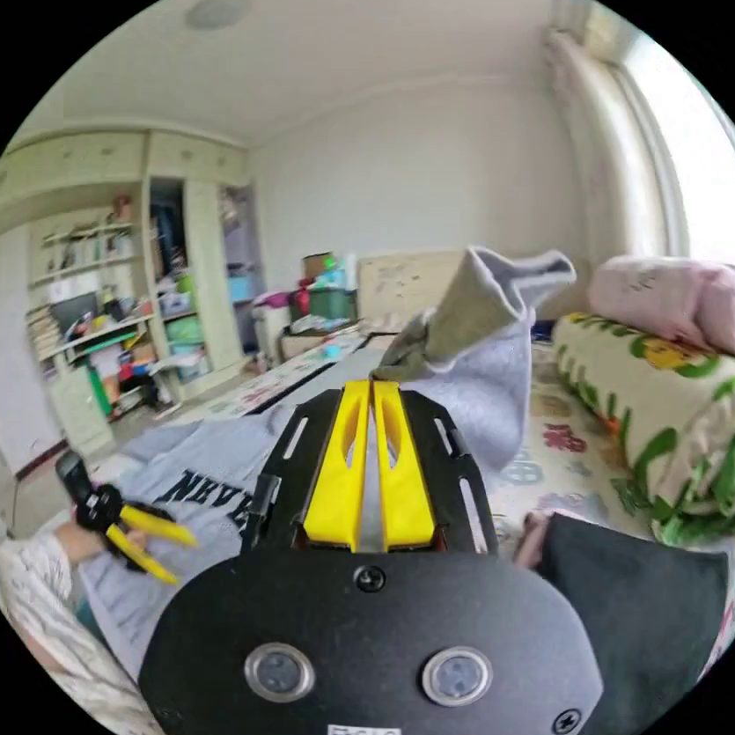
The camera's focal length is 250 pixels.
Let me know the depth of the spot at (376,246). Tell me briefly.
The distance from the camera to the spot at (376,246) is 2803 mm.
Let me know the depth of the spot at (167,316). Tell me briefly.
The distance from the camera to the spot at (167,316) is 2508 mm.
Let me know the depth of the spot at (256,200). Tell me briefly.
The distance from the camera to the spot at (256,200) is 3127 mm.
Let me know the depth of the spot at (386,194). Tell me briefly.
The distance from the camera to the spot at (386,194) is 2535 mm.
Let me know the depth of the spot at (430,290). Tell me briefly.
The distance from the camera to the spot at (430,290) is 2650 mm.
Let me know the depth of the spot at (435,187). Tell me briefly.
The distance from the camera to the spot at (435,187) is 2312 mm.
